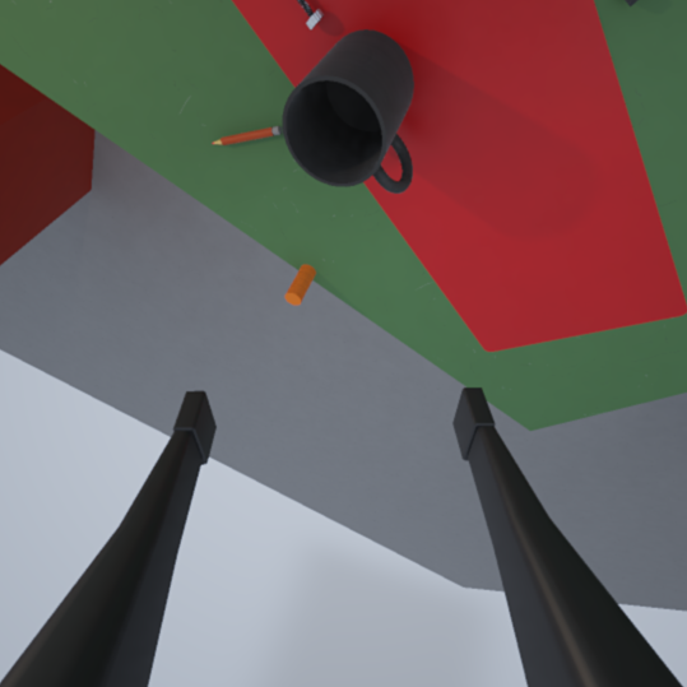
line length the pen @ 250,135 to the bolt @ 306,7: 132 mm
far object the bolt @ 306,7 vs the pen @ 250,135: The pen
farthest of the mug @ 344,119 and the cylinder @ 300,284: The cylinder
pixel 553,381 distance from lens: 580 mm
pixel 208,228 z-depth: 1748 mm
